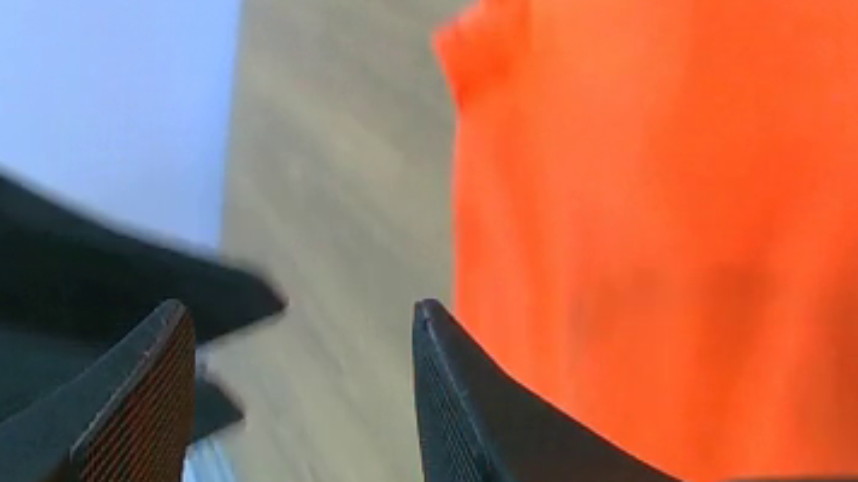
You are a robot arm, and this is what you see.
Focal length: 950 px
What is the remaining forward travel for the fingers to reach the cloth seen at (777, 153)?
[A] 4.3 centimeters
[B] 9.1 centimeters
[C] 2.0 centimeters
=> [A]
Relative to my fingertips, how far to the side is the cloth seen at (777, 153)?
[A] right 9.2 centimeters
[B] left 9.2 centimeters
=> [A]
